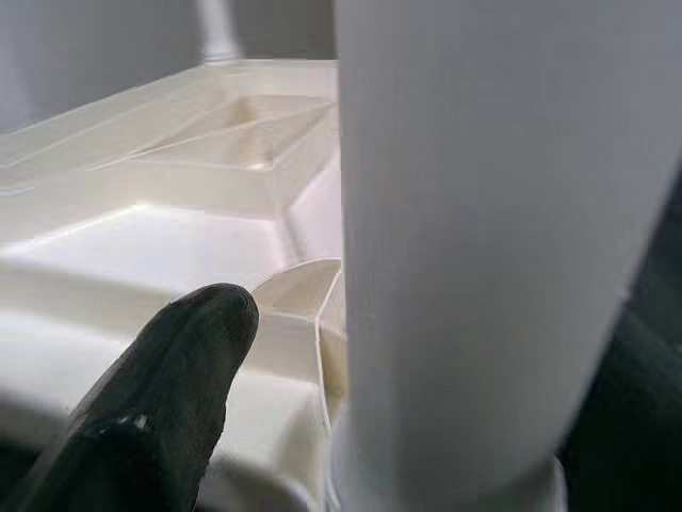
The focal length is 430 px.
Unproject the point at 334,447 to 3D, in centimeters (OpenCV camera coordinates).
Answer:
(-0.1, 3.4, 7.4)

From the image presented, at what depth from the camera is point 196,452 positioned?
69 millimetres

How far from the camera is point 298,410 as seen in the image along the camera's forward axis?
0.402ft

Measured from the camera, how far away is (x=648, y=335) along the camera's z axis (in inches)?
2.40

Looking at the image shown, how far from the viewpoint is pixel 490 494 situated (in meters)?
0.060

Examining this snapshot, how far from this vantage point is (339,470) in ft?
0.227

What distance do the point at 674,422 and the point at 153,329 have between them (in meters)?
0.075

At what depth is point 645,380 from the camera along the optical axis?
0.191 ft

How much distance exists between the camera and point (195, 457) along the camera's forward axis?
69 mm

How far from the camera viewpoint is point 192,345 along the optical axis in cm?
6.9

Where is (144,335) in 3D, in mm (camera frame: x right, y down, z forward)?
(-31, 14, 69)

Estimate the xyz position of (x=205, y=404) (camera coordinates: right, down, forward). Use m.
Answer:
(-0.023, 0.026, 0.073)

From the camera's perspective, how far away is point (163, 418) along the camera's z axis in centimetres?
6.0
